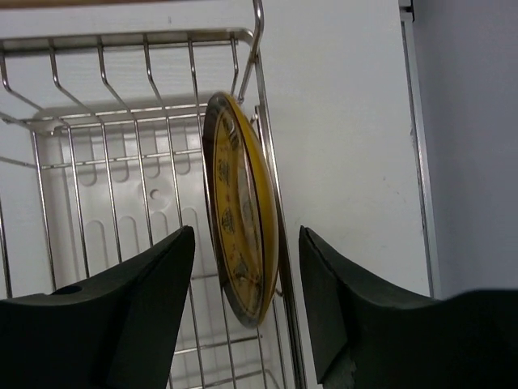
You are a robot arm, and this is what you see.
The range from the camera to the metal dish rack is 28.7 centimetres.
